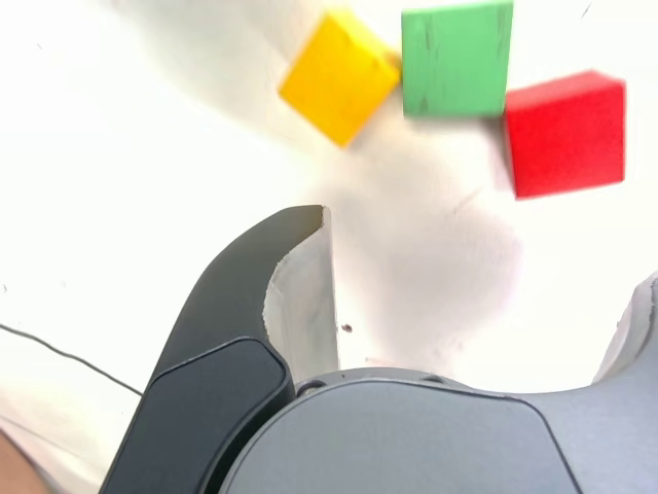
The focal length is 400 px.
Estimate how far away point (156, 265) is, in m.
0.309
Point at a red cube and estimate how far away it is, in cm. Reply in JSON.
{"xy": [567, 133], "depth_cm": 15.4}
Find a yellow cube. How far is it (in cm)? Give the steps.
Position in the image: (339, 76)
Edge pixels: (303, 46), (379, 107)
Size in the image = √((379 − 303)² + (107 − 46)²) = 97 px
Physical size ≈ 4.0 cm
Depth = focal length × physical size / size in the image = 400 × 4.0 / 97 = 16.5 cm
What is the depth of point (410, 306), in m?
0.264
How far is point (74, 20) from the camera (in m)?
0.230
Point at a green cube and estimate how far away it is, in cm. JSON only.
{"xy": [457, 58], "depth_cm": 15.3}
